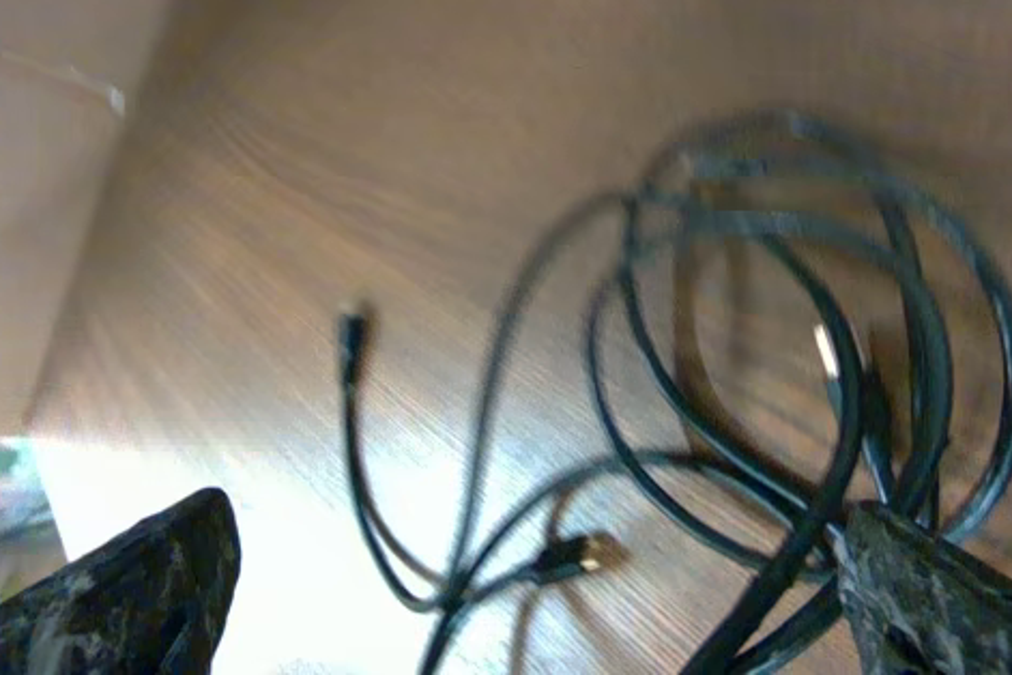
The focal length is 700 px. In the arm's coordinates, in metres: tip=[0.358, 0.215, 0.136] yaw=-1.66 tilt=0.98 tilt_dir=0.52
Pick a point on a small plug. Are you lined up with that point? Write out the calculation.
Small plug: pixel (579, 555)
Where the gripper would land, going straight down: (834, 531)
Offset right in the picture ≈ -0.103 m
Offset up in the picture ≈ -0.010 m
Picture right, in the arm's axes = (cos(yaw), sin(yaw)) = (cos(-1.66), sin(-1.66)) = (-0.089, -0.996)
Picture up, in the arm's axes = (-sin(yaw), cos(yaw)) = (0.996, -0.089)
Move = offset right · picture right + offset up · picture up = -0.103 · (-0.089, -0.996) + (-0.010) · (0.996, -0.089) = (-0.001, 0.103) m
Target = tip + move = (0.358, 0.215) + (-0.001, 0.103) = (0.357, 0.318) m
Distance to move = √((-0.001)² + 0.103²) = 0.103 m
Lined up (within 0.02 m)? 0.103 ≥ 0.02, so no
